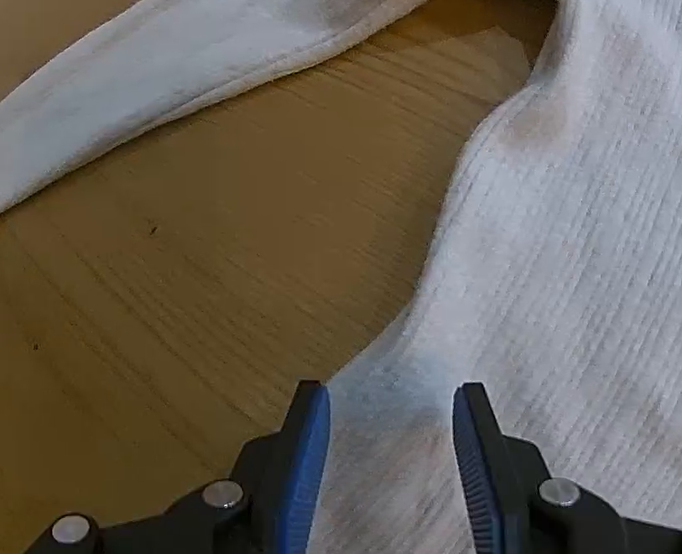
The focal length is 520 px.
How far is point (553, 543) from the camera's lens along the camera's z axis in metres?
0.07

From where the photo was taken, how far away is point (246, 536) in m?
0.07

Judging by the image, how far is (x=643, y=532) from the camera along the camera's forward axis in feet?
0.22

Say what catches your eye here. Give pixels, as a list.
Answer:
- round wooden table (187, 290)

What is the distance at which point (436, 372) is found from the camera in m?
0.14

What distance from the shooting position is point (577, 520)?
6.8 cm

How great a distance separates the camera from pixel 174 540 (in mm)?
69
